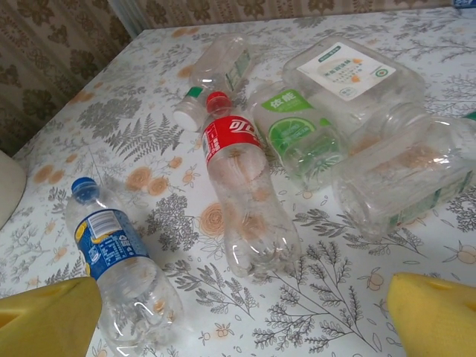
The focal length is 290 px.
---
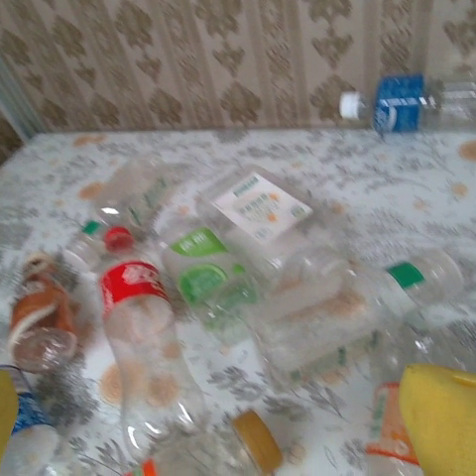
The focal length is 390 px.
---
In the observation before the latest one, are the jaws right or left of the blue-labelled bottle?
right
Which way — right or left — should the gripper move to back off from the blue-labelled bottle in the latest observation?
left
